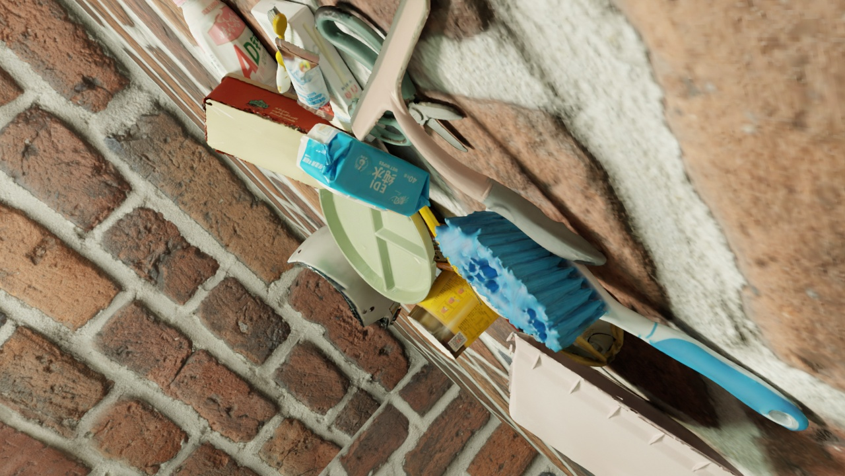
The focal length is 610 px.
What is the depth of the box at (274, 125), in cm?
73.8
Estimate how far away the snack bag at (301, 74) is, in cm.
58.3
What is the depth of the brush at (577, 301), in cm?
50.1
